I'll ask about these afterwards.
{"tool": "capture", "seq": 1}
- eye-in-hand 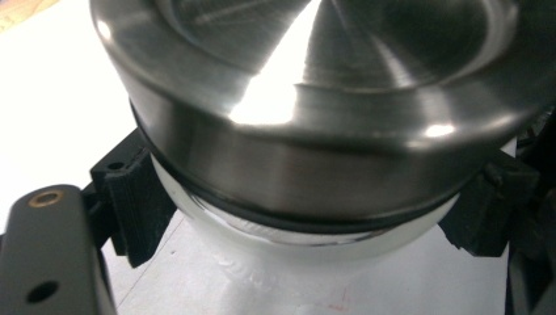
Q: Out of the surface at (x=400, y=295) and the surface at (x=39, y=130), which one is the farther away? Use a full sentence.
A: Checking the surface at (x=400, y=295) against the surface at (x=39, y=130), the farther from the camera turns out to be the surface at (x=39, y=130).
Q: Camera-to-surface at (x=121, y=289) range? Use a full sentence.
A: The scene depth at the surface at (x=121, y=289) is 17.1 centimetres.
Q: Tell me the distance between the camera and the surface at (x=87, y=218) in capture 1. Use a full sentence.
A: The surface at (x=87, y=218) in capture 1 lies at roughly 6.3 centimetres from the camera.
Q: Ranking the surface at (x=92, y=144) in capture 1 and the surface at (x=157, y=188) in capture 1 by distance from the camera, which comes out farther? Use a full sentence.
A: Between the surface at (x=92, y=144) in capture 1 and the surface at (x=157, y=188) in capture 1, the one lying at greater depth is the surface at (x=92, y=144) in capture 1.
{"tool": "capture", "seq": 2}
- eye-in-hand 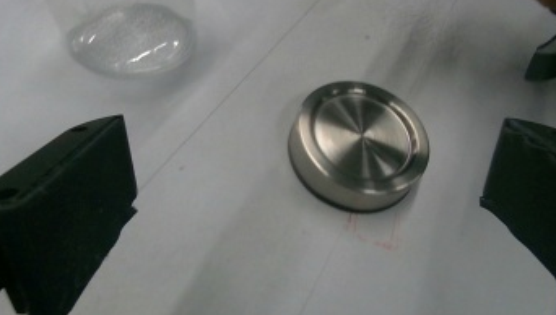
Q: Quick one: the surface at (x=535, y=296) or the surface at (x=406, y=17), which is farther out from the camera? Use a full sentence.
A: Of the two, the surface at (x=406, y=17) and the surface at (x=535, y=296), the farther is the surface at (x=406, y=17).
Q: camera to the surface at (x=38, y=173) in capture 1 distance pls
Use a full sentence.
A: Seen from the camera, the surface at (x=38, y=173) in capture 1 lies at a depth of 21.4 centimetres.
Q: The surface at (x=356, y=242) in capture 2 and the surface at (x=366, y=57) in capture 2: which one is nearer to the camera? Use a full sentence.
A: Out of the surface at (x=356, y=242) in capture 2 and the surface at (x=366, y=57) in capture 2, closest to the camera is the surface at (x=356, y=242) in capture 2.
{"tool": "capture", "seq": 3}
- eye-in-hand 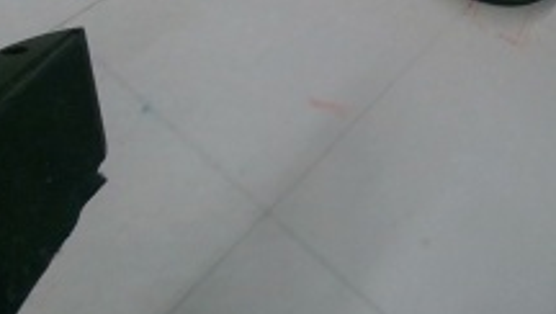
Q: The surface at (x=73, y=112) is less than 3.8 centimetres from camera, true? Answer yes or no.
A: no
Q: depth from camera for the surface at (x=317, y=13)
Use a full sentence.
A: The surface at (x=317, y=13) has a depth from the camera of 20.1 centimetres.
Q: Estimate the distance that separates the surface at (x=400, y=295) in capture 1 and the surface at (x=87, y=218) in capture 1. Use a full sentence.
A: The distance separating the surface at (x=400, y=295) in capture 1 and the surface at (x=87, y=218) in capture 1 is roughly 17.3 centimetres.
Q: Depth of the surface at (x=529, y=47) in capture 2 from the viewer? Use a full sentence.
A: Measured from the camera, the surface at (x=529, y=47) in capture 2 is 28.0 centimetres away.
